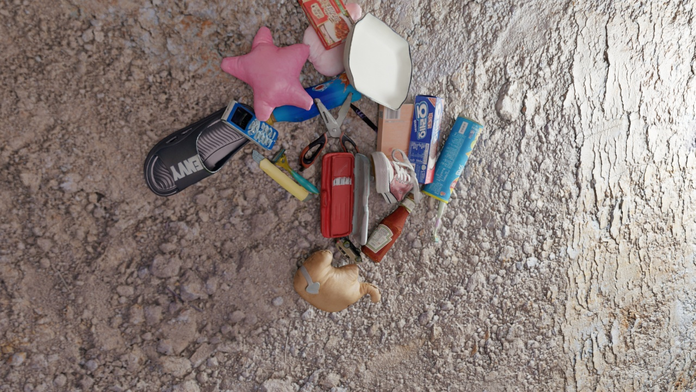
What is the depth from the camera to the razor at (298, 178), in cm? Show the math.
Edges: (276, 152), (317, 194)
Physical size across the line of sight: about 13.1 cm
Size in the image = sqrt((317 - 276)^2 + (194 - 152)^2) = 59 px
Focal length: about 500 px
Depth = focal length * physical size / size in the image = 500 * 13.1 / 59 = 111.0 cm
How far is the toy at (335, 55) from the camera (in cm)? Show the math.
Edges: (352, 2), (326, 76)
Physical size across the line of sight: about 16.8 cm
Size in the image = sqrt((352 - 326)^2 + (76 - 2)^2) = 78 px
Depth = focal length * physical size / size in the image = 500 * 16.8 / 78 = 107.7 cm
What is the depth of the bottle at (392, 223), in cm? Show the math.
Edges: (412, 195), (367, 257)
Physical size across the line of sight: about 18.9 cm
Size in the image = sqrt((412 - 367)^2 + (257 - 195)^2) = 77 px
Depth = focal length * physical size / size in the image = 500 * 18.9 / 77 = 122.7 cm
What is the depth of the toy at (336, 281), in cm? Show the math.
Edges: (303, 261), (378, 301)
Physical size across the line of sight: about 20.6 cm
Size in the image = sqrt((378 - 303)^2 + (301 - 261)^2) = 85 px
Depth = focal length * physical size / size in the image = 500 * 20.6 / 85 = 121.2 cm
